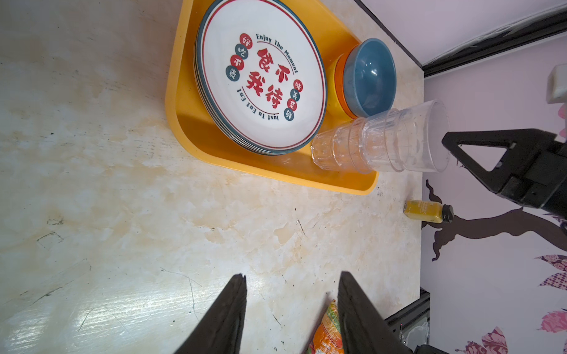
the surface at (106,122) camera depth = 0.213 metres
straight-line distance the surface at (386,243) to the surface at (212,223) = 0.455 metres
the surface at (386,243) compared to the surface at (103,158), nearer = the surface at (103,158)
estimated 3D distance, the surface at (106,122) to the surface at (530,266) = 0.918 metres
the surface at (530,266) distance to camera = 0.526 metres
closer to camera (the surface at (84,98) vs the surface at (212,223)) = the surface at (84,98)
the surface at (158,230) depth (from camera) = 0.242 metres
